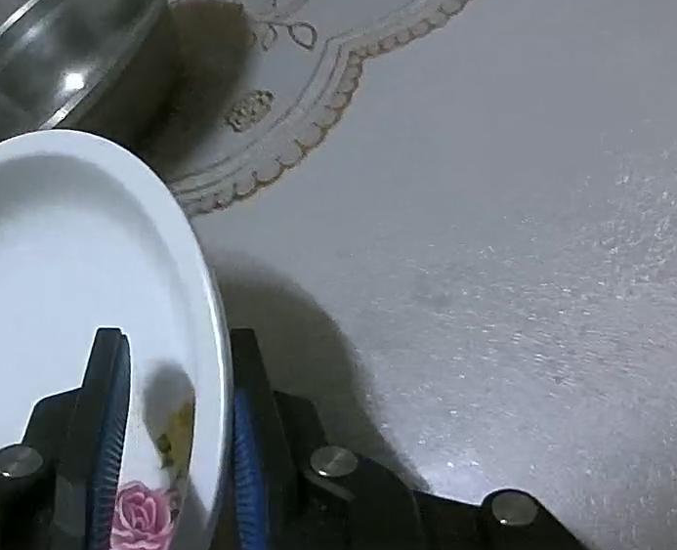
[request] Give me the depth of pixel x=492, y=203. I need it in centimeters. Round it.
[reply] 17 cm
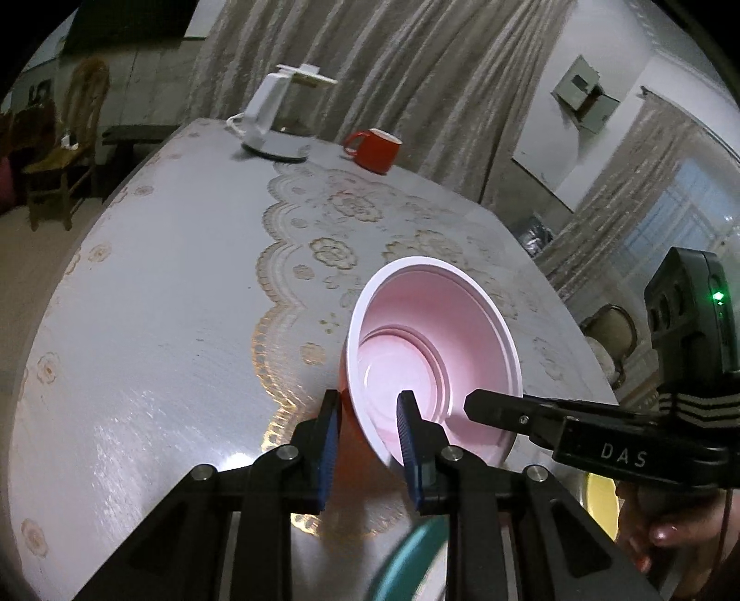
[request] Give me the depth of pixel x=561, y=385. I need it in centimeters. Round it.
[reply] 38 cm
